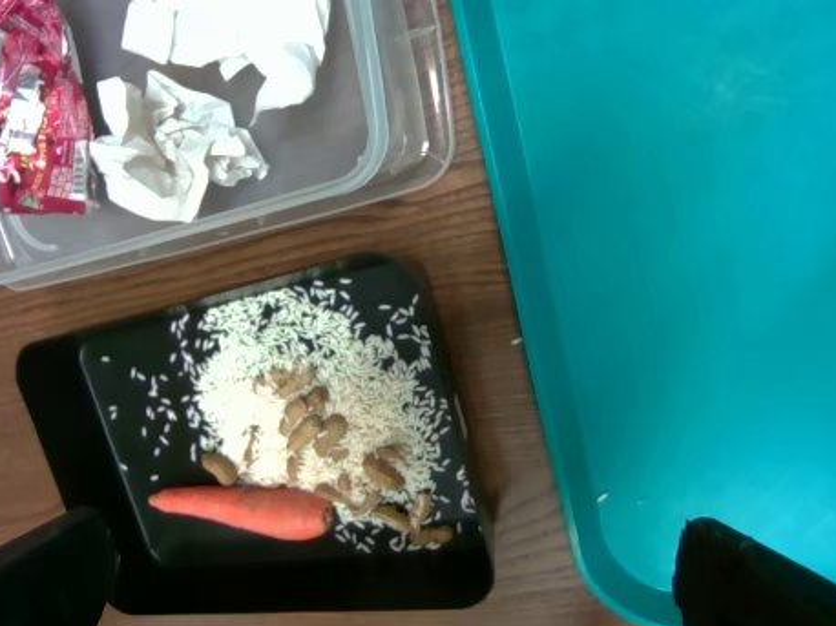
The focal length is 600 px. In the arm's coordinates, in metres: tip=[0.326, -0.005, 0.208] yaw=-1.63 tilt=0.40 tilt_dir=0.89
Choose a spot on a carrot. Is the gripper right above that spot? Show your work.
Carrot: pixel (287, 513)
Spot straight below the gripper: (531, 311)
Offset right in the image ≈ -0.132 m
Offset up in the image ≈ -0.129 m
Image right, in the arm's axes = (cos(yaw), sin(yaw)) = (cos(-1.63), sin(-1.63)) = (-0.059, -0.998)
Image up, in the arm's axes = (-sin(yaw), cos(yaw)) = (0.998, -0.059)
Move = offset right × image right + offset up × image up = -0.132 × (-0.059, -0.998) + (-0.129) × (0.998, -0.059) = (-0.121, 0.139) m
New position = tip + move = (0.326, -0.005) + (-0.121, 0.139) = (0.205, 0.134) m
Distance to move = √((-0.121)² + 0.139²) = 0.184 m
Lined up (within 0.02 m)? 0.184 ≥ 0.02, so no
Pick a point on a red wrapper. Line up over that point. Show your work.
Red wrapper: pixel (42, 134)
Spot straight below the gripper: (531, 311)
Offset right in the image ≈ -0.272 m
Offset up in the image ≈ 0.085 m
Image right, in the arm's axes = (cos(yaw), sin(yaw)) = (cos(-1.63), sin(-1.63)) = (-0.059, -0.998)
Image up, in the arm's axes = (-sin(yaw), cos(yaw)) = (0.998, -0.059)
Move = offset right × image right + offset up × image up = -0.272 × (-0.059, -0.998) + 0.085 × (0.998, -0.059) = (0.101, 0.266) m
New position = tip + move = (0.326, -0.005) + (0.101, 0.266) = (0.427, 0.261) m
Distance to move = √(0.101² + 0.266²) = 0.285 m
Lined up already (within 0.02 m)? 0.285 ≥ 0.02, so no
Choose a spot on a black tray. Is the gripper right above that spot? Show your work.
Black tray: pixel (201, 566)
Spot straight below the gripper: (531, 311)
Offset right in the image ≈ -0.211 m
Offset up in the image ≈ -0.196 m
Image right, in the arm's axes = (cos(yaw), sin(yaw)) = (cos(-1.63), sin(-1.63)) = (-0.059, -0.998)
Image up, in the arm's axes = (-sin(yaw), cos(yaw)) = (0.998, -0.059)
Move = offset right × image right + offset up × image up = -0.211 × (-0.059, -0.998) + (-0.196) × (0.998, -0.059) = (-0.183, 0.222) m
New position = tip + move = (0.326, -0.005) + (-0.183, 0.222) = (0.143, 0.217) m
Distance to move = √((-0.183)² + 0.222²) = 0.288 m
Lined up (within 0.02 m)? 0.288 ≥ 0.02, so no
